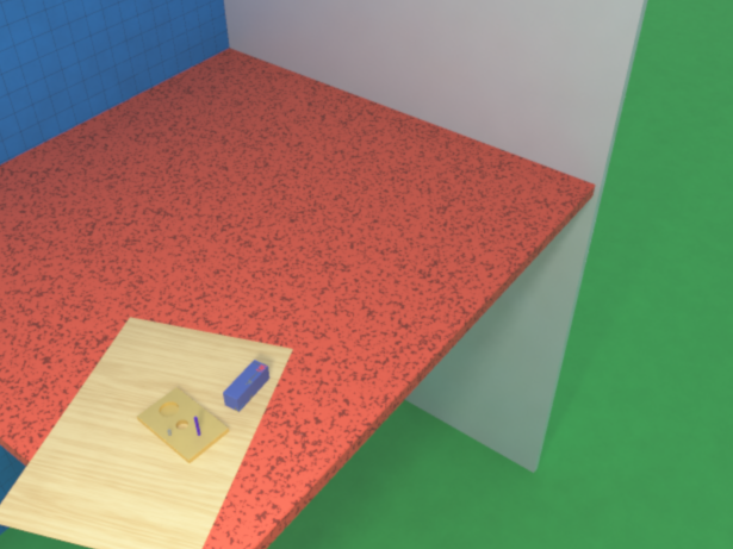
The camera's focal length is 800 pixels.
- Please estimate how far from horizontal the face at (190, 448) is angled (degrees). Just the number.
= 1
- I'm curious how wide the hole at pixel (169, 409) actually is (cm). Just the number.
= 2.7
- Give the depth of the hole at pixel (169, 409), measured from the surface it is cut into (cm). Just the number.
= 0.7
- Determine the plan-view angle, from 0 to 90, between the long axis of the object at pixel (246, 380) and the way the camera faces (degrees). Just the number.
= 31
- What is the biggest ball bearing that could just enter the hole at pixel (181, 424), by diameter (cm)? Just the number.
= 1.7
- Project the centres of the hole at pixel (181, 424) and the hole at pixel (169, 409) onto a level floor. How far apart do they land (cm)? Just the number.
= 3.5
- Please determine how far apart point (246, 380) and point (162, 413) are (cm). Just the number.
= 12.4
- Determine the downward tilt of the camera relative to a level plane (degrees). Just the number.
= 41
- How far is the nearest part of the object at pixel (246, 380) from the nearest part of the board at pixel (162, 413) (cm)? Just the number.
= 2.7
